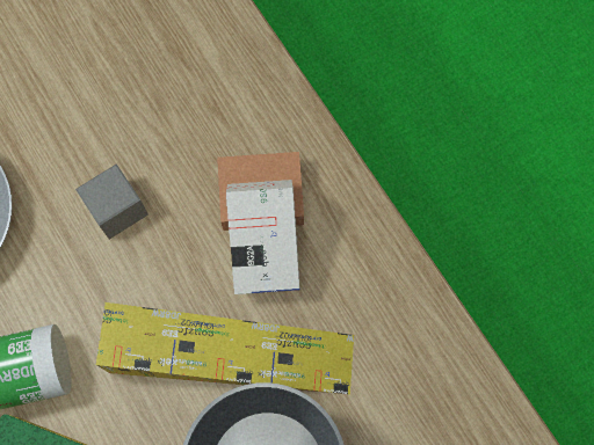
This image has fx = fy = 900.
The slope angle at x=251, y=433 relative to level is 0°.
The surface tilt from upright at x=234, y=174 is 90°.
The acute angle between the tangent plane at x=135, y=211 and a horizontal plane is 90°.
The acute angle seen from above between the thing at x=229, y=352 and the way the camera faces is 84°.
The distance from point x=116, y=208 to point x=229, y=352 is 14.8 centimeters.
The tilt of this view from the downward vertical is 17°.
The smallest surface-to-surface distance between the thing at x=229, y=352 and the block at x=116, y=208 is 6.5 centimeters.
